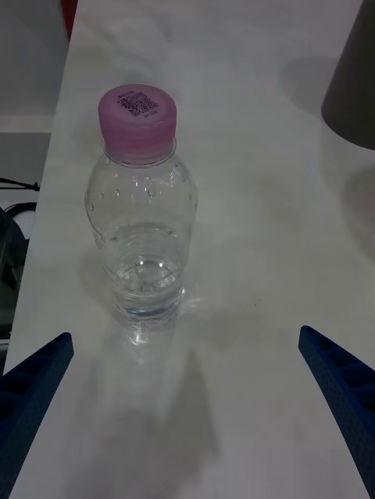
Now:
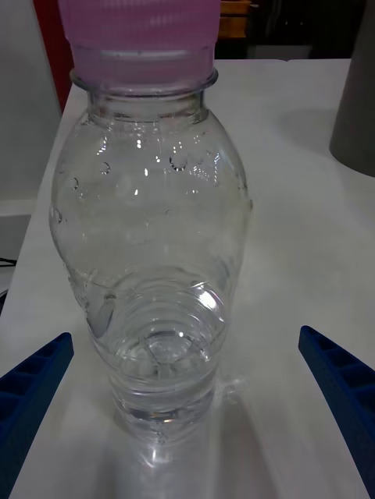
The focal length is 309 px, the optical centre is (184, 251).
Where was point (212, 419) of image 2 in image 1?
[178, 320]
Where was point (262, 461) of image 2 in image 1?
[206, 347]
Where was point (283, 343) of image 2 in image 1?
[237, 277]
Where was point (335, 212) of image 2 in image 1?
[307, 175]
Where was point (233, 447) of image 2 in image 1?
[189, 338]
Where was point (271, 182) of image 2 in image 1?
[259, 140]
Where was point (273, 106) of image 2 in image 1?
[282, 52]
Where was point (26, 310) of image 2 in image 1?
[50, 236]
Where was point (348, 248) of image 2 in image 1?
[308, 208]
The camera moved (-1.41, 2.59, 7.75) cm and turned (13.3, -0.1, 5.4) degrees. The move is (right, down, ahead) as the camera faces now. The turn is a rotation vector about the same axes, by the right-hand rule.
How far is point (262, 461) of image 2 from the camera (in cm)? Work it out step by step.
Same point in image 1: (206, 347)
Lens distortion: too large to triangulate
Depth ~ 18.0 cm
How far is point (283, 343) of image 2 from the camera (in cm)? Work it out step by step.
Same point in image 1: (237, 277)
Lens distortion: small
With the camera's turn undone = (237, 277) rotated by (-13.3, 0.1, -5.4) degrees = (246, 346)
Shift in x = 246 - 283 = -37 px
Pixels from centre = 246 - 184 = 62 px
Depth = (focal length * move right - pixels from centre * move ahead) / shift = (309 * (-1.41) - 62 * 7.75) / (-37) = (-435.69 - 480.5) / (-37) = -916.19 / (-37) = 24.8 cm
